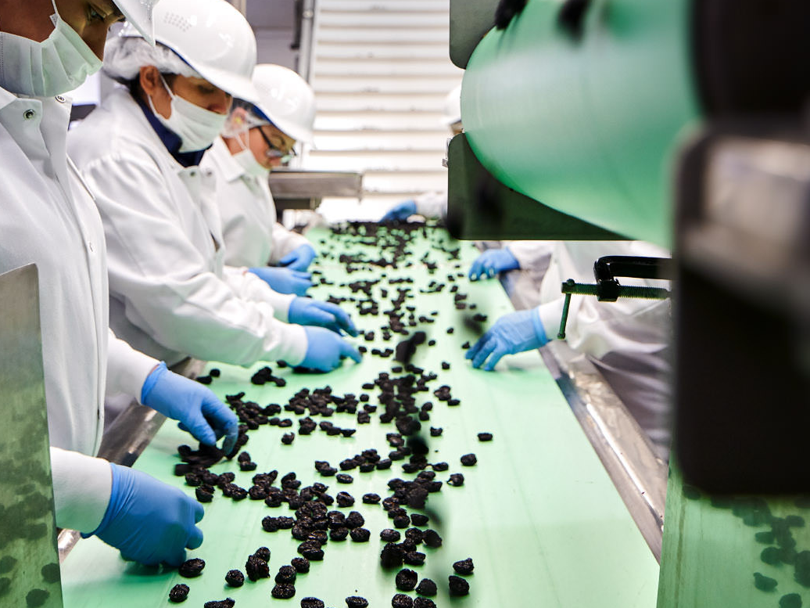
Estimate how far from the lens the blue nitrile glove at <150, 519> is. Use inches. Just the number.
41.6

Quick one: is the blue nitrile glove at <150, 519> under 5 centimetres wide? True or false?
False.

